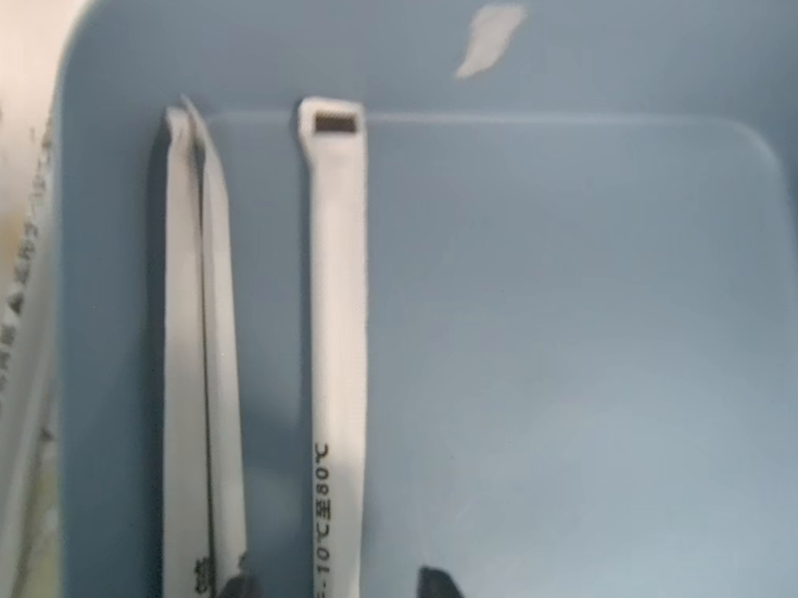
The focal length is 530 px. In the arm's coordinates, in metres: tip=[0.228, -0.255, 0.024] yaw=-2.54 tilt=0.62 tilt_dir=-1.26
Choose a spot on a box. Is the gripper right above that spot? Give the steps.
Box: pixel (576, 372)
Going straight down, the gripper lands at: (326, 559)
Gap right in the picture: about 0.061 m
Gap up in the picture: about 0.033 m
Picture right, in the arm's axes = (cos(yaw), sin(yaw)) = (cos(-2.54), sin(-2.54)) = (-0.824, -0.566)
Picture up, in the arm's axes = (-sin(yaw), cos(yaw)) = (0.566, -0.824)
Move = gap right * picture right + gap up * picture up = 0.061 * (-0.824, -0.566) + 0.033 * (0.566, -0.824) = (-0.032, -0.062) m
Target = tip + move = (0.228, -0.255) + (-0.032, -0.062) = (0.196, -0.317) m
Distance to move = sqrt((-0.032)^2 + (-0.062)^2) = 0.070 m
Lined up (within 0.02 m)? 0.070 >= 0.02, so no
